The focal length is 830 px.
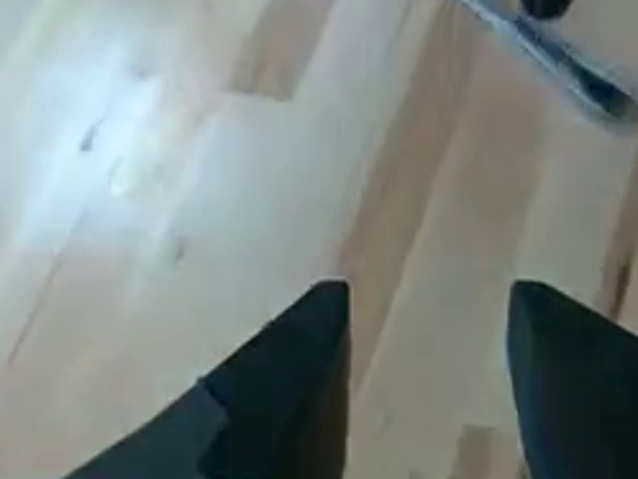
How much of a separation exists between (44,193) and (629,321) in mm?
307

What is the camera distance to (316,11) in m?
0.431

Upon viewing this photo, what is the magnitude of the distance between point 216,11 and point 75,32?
0.336ft

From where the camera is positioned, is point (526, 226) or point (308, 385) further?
point (526, 226)

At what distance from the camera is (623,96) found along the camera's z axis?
1.095 feet

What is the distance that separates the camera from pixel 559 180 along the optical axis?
329 mm

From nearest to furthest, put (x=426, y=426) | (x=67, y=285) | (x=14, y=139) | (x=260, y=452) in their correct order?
(x=260, y=452) < (x=426, y=426) < (x=67, y=285) < (x=14, y=139)

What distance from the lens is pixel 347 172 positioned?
37.5 cm

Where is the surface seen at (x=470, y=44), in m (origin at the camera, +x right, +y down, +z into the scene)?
(0.071, -0.091, 0.379)

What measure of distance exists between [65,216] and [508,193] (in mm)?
232

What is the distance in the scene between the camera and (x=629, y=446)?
0.229ft

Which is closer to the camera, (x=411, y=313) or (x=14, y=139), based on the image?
(x=411, y=313)

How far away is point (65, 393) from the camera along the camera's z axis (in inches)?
15.10

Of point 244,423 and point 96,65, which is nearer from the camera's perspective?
point 244,423

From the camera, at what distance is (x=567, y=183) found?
327 millimetres

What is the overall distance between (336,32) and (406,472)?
0.223m

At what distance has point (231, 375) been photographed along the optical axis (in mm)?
78

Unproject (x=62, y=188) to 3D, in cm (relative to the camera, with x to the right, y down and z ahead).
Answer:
(-13.5, -2.8, 44.7)

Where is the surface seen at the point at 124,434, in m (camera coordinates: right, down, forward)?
(-0.082, 0.082, 0.361)

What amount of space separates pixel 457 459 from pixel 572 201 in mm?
109

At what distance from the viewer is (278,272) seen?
1.199 feet

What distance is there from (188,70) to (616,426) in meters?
0.406

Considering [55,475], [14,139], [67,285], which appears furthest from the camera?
[14,139]
